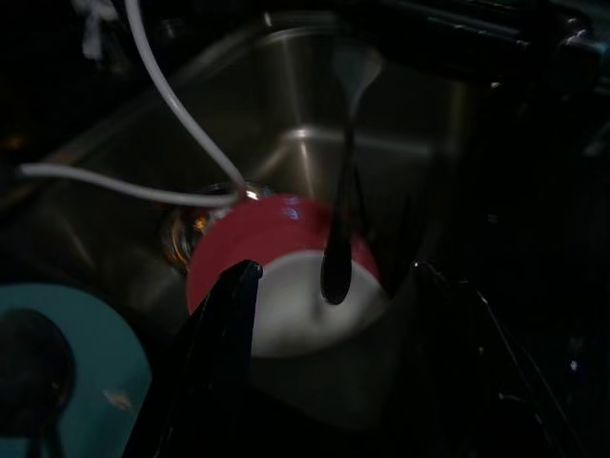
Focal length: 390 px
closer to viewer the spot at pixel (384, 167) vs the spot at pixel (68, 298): The spot at pixel (68, 298).
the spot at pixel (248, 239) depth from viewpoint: 427mm.
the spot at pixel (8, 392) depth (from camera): 187mm.
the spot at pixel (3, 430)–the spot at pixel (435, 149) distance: 553mm.
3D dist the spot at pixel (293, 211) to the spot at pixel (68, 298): 253mm.
